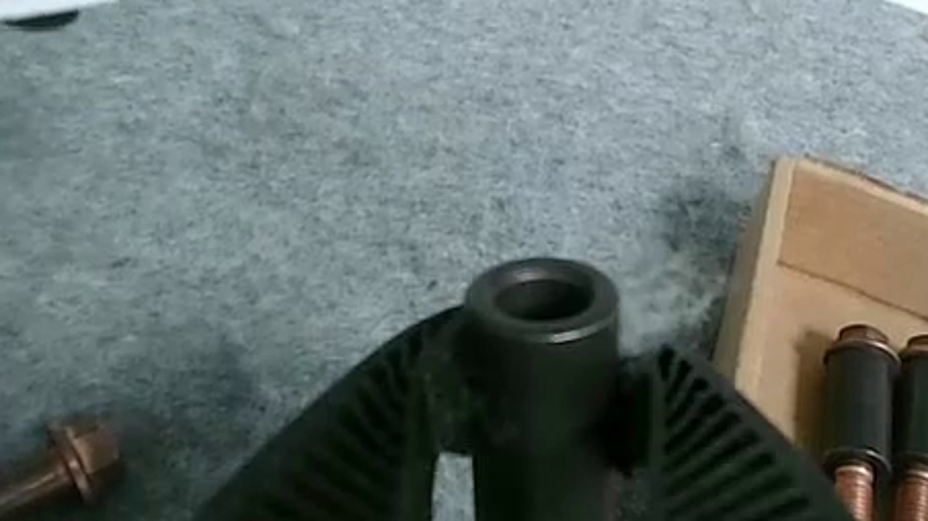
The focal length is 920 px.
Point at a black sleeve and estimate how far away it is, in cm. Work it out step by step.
Pixel: (538, 407)
Edge pixels: (451, 405), (615, 419)
Apparent size = sqrt((615 - 451)**2 + (419 - 405)**2) = 165 px
True size ~ 2.1 cm
Depth = focal length * true size / apparent size = 920 * 2.1 / 165 = 11.7 cm
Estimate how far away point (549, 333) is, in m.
0.111
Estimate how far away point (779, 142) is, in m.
0.342
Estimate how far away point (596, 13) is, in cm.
37.6
